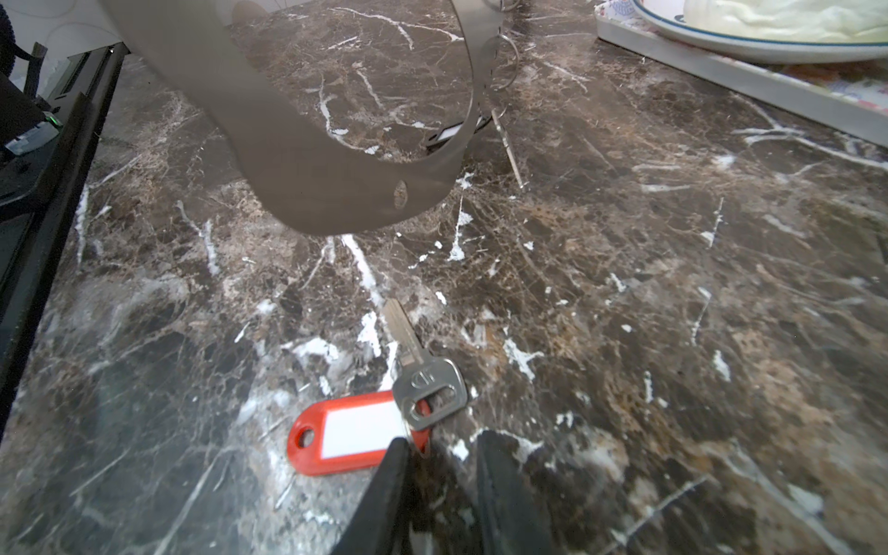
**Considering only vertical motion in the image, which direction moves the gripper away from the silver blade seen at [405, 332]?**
Down.

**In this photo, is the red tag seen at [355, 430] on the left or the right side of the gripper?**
Left.

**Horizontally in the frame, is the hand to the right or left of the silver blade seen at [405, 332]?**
Right.

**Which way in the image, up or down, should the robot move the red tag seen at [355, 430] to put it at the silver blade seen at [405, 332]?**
Up.

